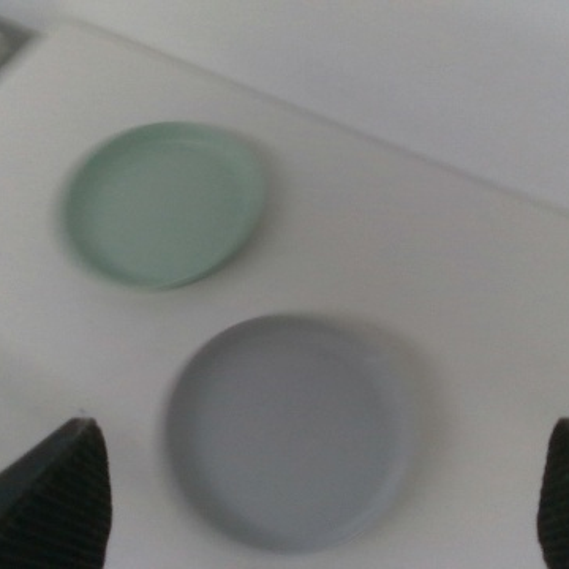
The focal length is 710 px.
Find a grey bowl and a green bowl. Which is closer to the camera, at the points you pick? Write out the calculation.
Grey bowl: at (288, 425), depth ~ 52.7 cm
Green bowl: at (165, 203), depth ~ 66.0 cm
Depths: 52.7 < 66.0
Answer: grey bowl
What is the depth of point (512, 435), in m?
0.509
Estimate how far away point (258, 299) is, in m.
0.594
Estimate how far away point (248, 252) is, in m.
0.621
